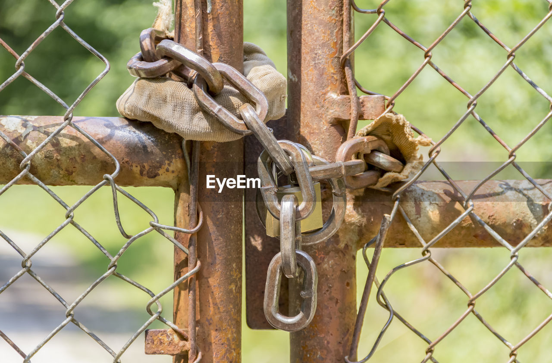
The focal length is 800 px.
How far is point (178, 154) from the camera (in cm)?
62.2
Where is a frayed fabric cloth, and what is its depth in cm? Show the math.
Position in the image: (186, 108)
Opposite edges: (121, 114), (285, 85)
Apparent span = √((285 − 121)² + (114 − 85)²) = 167 px
True span ≈ 12.5 cm
Depth = focal length × true span / apparent span = 800 × 12.5 / 167 = 59.9 cm
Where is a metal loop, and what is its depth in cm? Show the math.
Position in the image: (331, 218)
Opposite edges: (261, 222), (346, 203)
Apparent span = √((346 − 261)² + (222 − 203)²) = 87 px
True span ≈ 6.5 cm
Depth = focal length × true span / apparent span = 800 × 6.5 / 87 = 59.8 cm
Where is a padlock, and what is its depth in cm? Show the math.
Position in the image: (305, 222)
Opposite edges: (265, 223), (321, 201)
Apparent span = √((321 − 265)² + (223 − 201)²) = 60 px
True span ≈ 4.5 cm
Depth = focal length × true span / apparent span = 800 × 4.5 / 60 = 60.0 cm
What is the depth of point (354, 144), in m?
0.624
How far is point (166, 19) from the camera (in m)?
0.643
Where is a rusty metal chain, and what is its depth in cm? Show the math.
Position in the image: (269, 159)
Opposite edges: (149, 29), (315, 309)
Apparent span = √((315 − 149)² + (309 − 29)²) = 326 px
True span ≈ 23.4 cm
Depth = focal length × true span / apparent span = 800 × 23.4 / 326 = 57.4 cm
